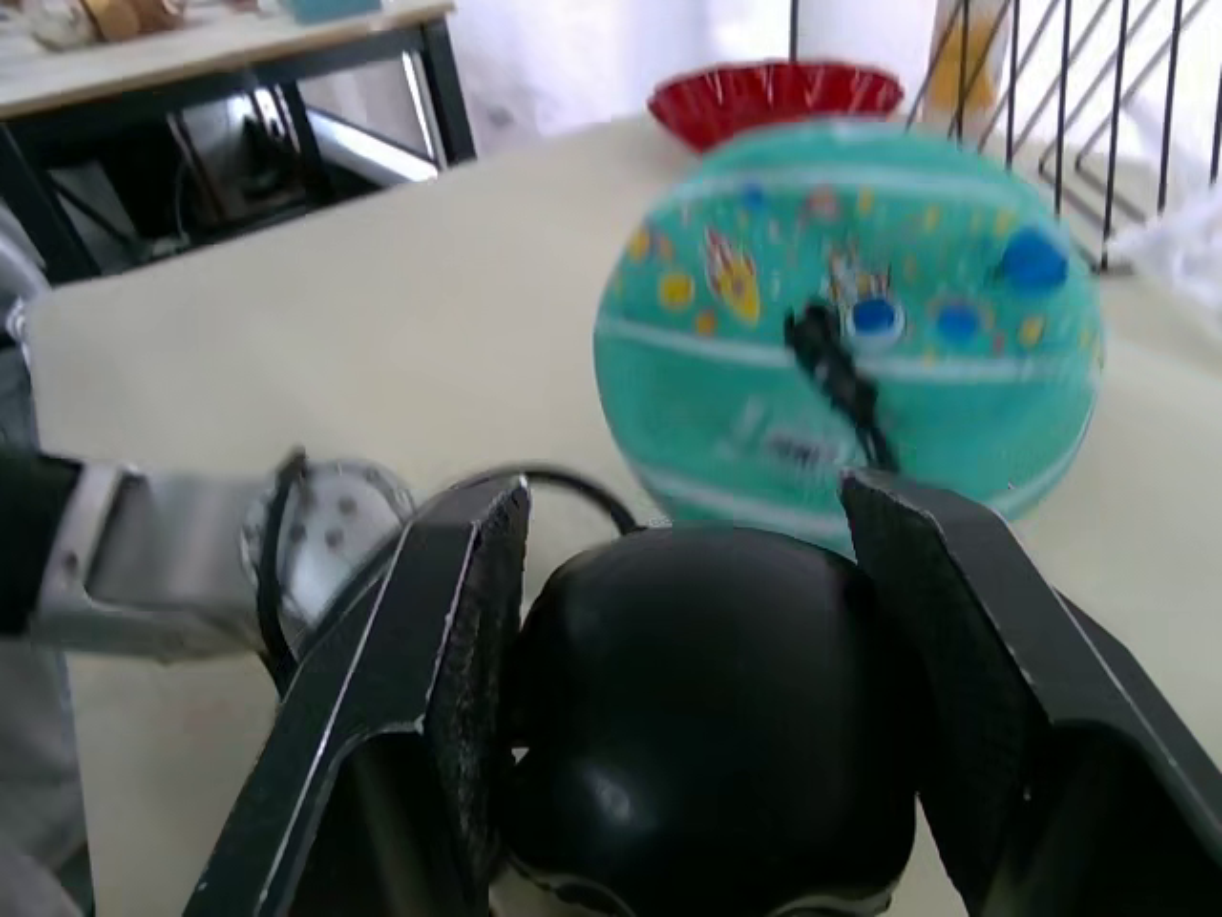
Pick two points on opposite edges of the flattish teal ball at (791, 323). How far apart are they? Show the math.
Physical span ≈ 17.0 cm
Endpoints: (607, 288), (1097, 382)
Span in pixels = √((1097 - 607)² + (382 - 288)²) = 499 px
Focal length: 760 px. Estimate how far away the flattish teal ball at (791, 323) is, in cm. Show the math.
Depth = focal length × physical span / span in pixels = 760 × 17.0 / 499 = 25.9 cm
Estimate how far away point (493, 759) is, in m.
0.07
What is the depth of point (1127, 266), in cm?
45.4
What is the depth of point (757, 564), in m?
0.08
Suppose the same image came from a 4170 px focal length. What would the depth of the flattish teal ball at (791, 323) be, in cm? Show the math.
Depth = focal length × physical span / span in pixels = 4170 × 17.0 / 499 = 142.1 cm
